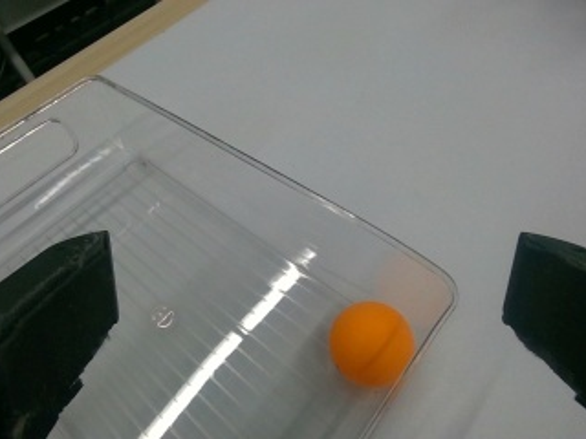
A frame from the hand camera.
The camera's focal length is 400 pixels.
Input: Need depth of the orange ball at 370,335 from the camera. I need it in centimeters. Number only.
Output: 18.0
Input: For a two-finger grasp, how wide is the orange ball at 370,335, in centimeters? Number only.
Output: 3.7
